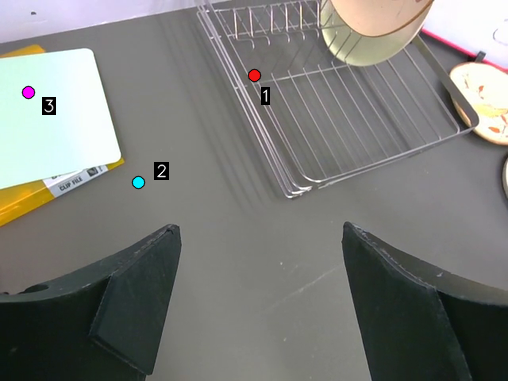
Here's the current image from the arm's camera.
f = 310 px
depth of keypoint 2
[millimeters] 417 mm
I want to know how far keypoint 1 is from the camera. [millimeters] 527 mm
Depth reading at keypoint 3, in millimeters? 426 mm
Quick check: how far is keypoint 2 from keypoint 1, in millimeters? 266 mm
